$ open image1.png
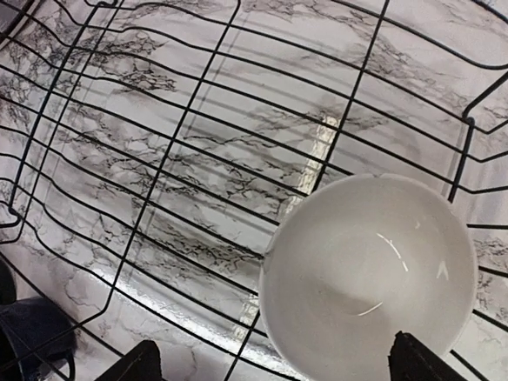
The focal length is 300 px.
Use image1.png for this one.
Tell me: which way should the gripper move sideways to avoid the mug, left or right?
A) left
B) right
B
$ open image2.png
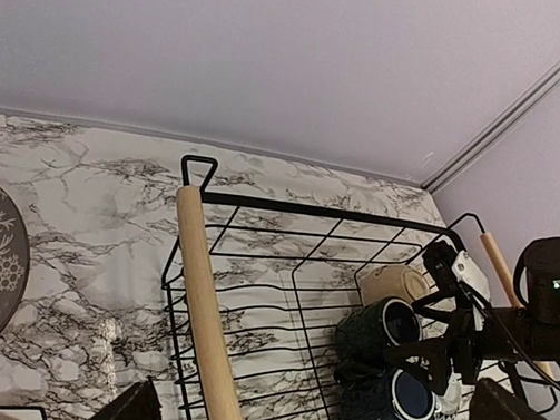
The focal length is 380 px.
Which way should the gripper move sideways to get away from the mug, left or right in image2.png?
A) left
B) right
A
